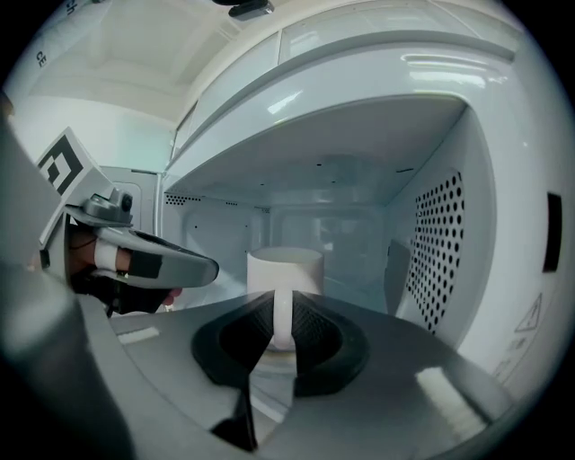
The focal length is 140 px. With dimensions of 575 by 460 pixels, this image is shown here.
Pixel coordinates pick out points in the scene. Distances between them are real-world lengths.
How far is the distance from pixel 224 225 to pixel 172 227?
11.0cm

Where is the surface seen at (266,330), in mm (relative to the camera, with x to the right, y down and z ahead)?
(-16, 76, 86)

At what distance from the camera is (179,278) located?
0.294ft

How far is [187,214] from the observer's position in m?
0.220

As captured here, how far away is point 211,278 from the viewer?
0.357ft

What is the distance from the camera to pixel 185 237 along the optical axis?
22.0cm

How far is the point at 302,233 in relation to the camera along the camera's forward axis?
0.341 m

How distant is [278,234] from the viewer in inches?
15.02

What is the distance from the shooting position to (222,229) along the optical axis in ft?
0.940

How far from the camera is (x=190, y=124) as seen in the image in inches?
45.00

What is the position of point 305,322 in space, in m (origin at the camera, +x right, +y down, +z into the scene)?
(0.012, 0.063, 0.079)

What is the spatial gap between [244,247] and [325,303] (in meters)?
0.296

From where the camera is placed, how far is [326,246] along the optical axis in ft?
1.008

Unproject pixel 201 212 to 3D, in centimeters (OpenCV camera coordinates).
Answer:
(-17.3, -3.1, 24.4)
